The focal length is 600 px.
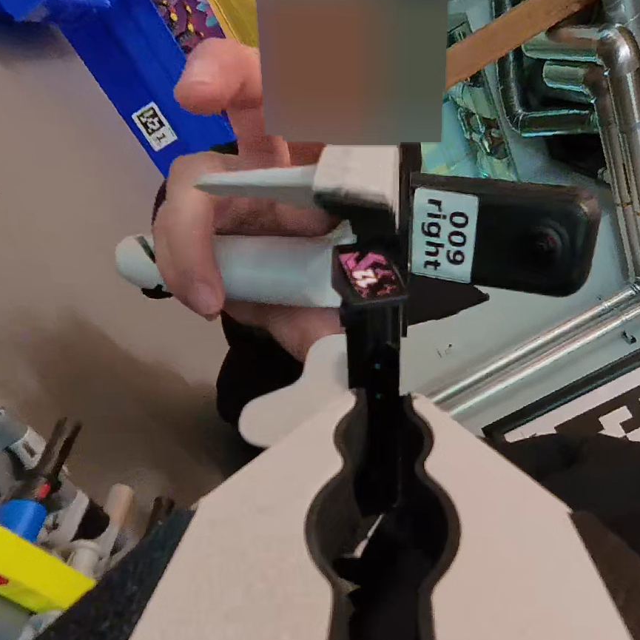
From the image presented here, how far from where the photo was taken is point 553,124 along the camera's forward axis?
15.695 feet

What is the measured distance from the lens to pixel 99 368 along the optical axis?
1.043 ft

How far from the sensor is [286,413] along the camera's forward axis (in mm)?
225

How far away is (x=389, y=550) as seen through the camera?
1.226 feet

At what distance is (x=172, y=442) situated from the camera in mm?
340

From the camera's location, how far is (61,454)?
0.436 ft

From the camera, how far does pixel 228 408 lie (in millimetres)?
375

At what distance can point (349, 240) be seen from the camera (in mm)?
244
